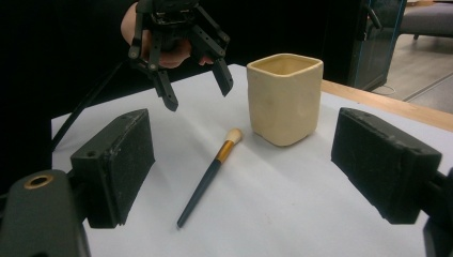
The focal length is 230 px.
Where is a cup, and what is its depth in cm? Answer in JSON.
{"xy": [289, 119], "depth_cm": 30.6}
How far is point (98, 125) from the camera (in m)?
0.46
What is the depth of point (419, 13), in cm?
208.1
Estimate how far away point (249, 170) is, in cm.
30.4
